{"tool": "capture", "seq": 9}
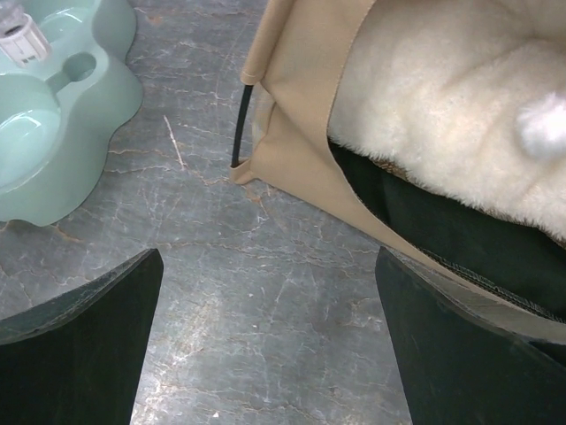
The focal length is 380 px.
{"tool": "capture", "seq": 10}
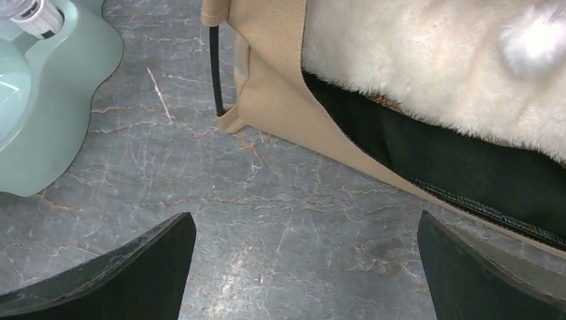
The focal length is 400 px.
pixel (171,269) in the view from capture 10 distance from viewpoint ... 127 millimeters.
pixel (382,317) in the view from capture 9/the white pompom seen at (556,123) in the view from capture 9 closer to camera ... The white pompom seen at (556,123) in the view from capture 9.
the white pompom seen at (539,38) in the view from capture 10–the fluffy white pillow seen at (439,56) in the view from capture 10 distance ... 67 millimeters.
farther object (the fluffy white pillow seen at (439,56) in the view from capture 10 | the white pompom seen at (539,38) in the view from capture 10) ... The fluffy white pillow.
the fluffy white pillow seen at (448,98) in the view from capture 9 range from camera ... 271 millimeters.
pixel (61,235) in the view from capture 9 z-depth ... 355 millimeters.
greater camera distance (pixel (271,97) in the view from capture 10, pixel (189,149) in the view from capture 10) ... Pixel (189,149) in the view from capture 10.
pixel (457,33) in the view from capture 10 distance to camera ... 257 millimeters.
